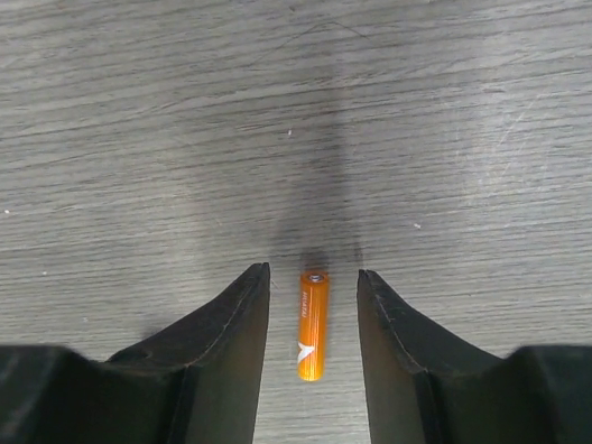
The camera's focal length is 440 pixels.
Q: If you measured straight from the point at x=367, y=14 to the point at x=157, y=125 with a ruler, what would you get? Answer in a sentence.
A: Taking depth into account, the point at x=367, y=14 and the point at x=157, y=125 are 2.9 inches apart.
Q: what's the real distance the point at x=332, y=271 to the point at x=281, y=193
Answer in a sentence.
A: Between the point at x=332, y=271 and the point at x=281, y=193, the distance is 1.3 inches.
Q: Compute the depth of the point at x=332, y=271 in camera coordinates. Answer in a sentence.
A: Measured from the camera, the point at x=332, y=271 is 6.2 inches away.
